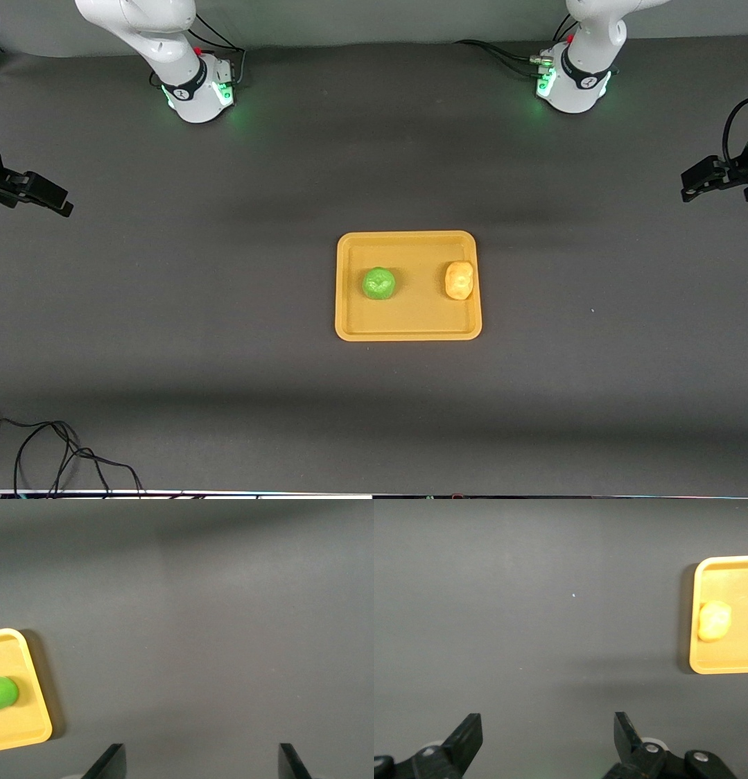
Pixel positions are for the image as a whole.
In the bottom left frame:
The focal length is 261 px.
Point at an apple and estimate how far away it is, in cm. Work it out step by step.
Location: (4, 692)
Opposite edges: (8, 678), (8, 706)
Span in pixels = 706 - 678 = 28 px
Actual span ≈ 6.3 cm
Depth = focal length × actual span / span in pixels = 261 × 6.3 / 28 = 58.7 cm
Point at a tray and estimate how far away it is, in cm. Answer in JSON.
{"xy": [28, 731], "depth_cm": 61.2}
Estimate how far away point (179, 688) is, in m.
0.597
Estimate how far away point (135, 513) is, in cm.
54.1
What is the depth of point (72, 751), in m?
0.623
